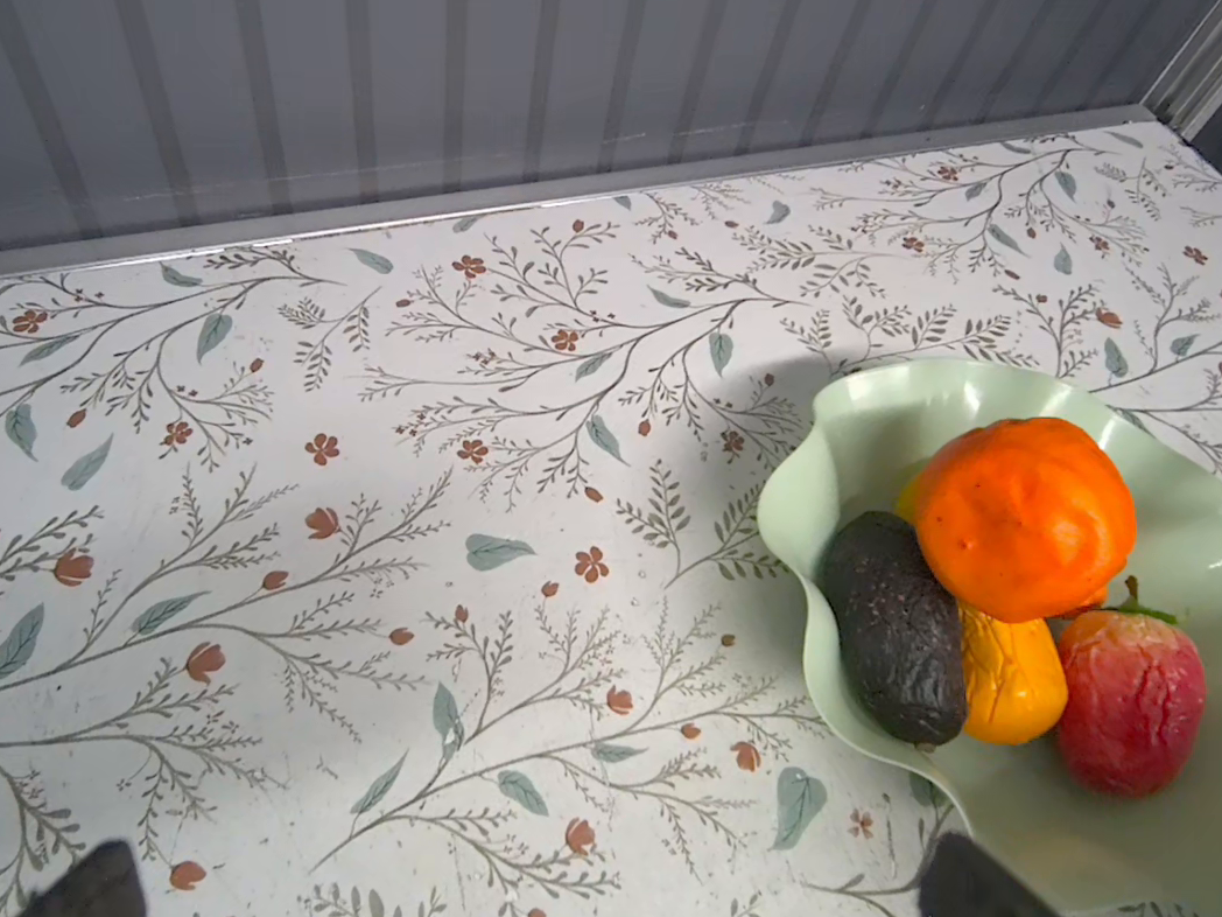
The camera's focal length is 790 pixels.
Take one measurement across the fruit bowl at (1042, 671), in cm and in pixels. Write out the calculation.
Real span: about 18.5 cm
Endpoints: (947, 793), (1202, 469)
Span in the image = sqrt((1202 - 947)^2 + (793 - 469)^2) = 412 px
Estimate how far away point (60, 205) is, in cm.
46.1
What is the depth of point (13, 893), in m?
0.27
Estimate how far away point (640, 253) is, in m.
0.49
